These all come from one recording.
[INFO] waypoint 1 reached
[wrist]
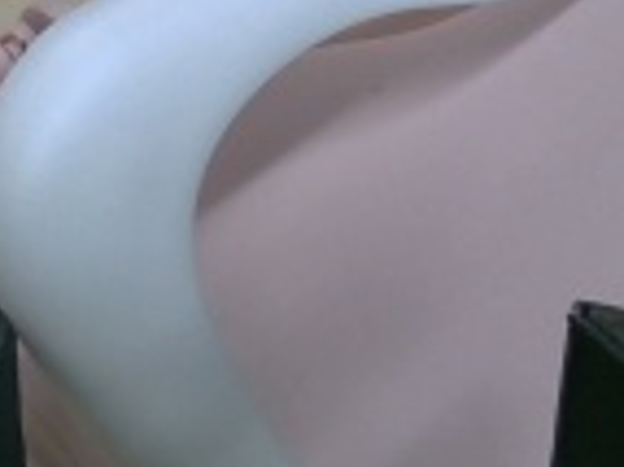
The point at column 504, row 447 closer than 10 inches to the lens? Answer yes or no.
yes
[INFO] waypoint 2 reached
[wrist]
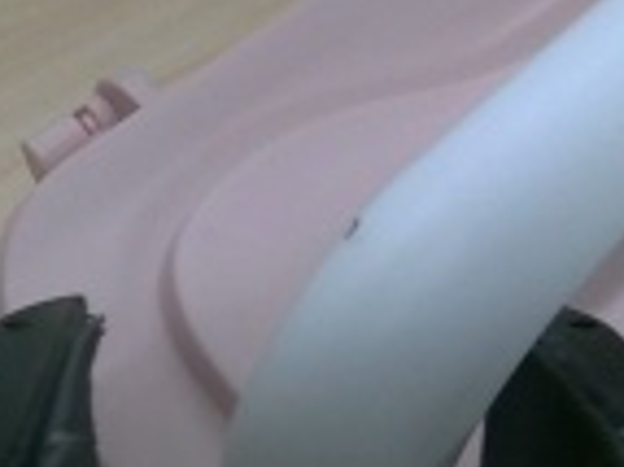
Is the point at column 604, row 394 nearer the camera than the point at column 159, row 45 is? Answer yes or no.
yes
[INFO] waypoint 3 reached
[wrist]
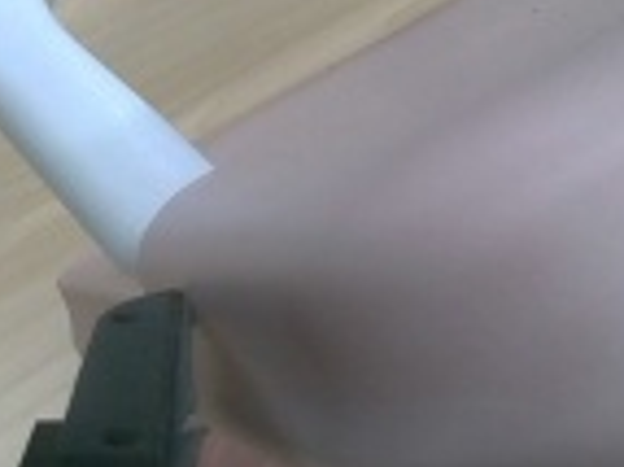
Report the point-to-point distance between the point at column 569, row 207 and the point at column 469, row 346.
About 0.5 inches.
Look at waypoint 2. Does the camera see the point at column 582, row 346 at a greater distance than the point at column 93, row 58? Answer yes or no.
no
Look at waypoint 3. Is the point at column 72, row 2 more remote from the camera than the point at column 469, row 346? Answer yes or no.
yes
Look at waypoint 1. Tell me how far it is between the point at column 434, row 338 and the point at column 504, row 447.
I'd say 0.7 inches.
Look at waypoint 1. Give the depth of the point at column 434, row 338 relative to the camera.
5.3 inches.
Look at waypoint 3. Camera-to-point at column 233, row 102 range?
Its depth is about 15.4 inches.
